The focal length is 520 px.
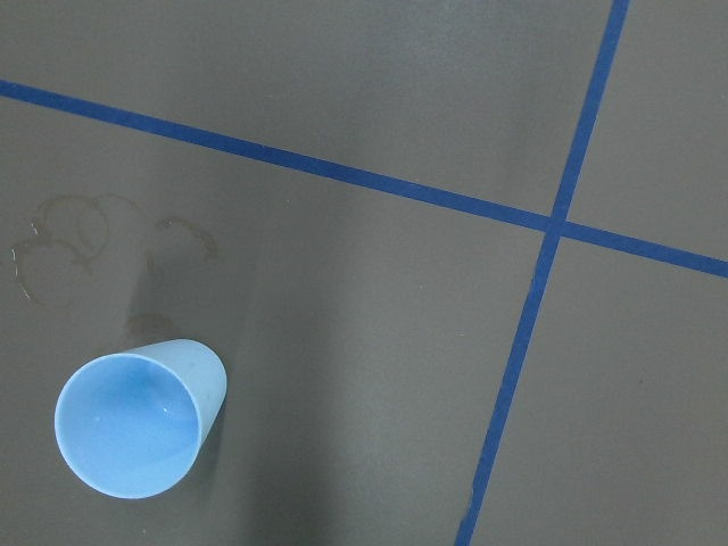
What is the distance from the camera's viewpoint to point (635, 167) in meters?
0.329

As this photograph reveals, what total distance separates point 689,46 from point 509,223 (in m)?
0.153

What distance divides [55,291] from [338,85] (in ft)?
0.750

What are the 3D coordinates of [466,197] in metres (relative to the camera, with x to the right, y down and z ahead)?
(0.065, -0.047, 0.333)

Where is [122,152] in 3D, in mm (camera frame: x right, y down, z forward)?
(-155, -75, 335)

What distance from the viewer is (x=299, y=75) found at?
328 millimetres

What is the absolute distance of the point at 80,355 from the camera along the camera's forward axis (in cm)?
35.0

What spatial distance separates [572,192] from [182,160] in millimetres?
249

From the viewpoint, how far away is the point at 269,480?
35.5 centimetres

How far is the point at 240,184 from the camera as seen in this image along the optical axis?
0.335 m

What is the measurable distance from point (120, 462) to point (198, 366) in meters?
0.067

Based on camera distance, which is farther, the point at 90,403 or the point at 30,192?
the point at 30,192

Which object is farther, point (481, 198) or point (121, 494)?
point (481, 198)

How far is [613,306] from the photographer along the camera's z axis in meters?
0.338

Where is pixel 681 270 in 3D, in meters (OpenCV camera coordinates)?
(0.203, -0.001, 0.335)

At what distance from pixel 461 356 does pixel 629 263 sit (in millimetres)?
123

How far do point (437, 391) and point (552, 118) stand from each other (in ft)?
0.620

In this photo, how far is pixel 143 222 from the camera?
0.339m

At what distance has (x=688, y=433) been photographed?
1.135ft

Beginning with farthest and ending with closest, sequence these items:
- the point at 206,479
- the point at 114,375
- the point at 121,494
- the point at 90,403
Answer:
the point at 206,479 > the point at 114,375 > the point at 90,403 > the point at 121,494

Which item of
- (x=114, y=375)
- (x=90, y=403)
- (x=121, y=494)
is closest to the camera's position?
(x=121, y=494)

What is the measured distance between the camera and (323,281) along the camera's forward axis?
34.1 cm
